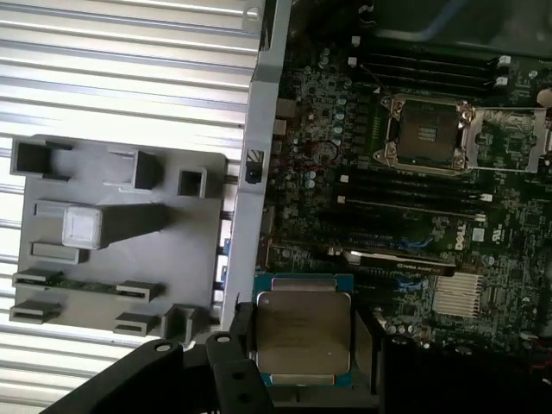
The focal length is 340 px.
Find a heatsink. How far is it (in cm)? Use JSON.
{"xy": [457, 297], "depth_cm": 34.9}
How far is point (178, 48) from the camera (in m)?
0.37
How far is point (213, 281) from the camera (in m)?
0.38
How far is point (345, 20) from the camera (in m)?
0.32
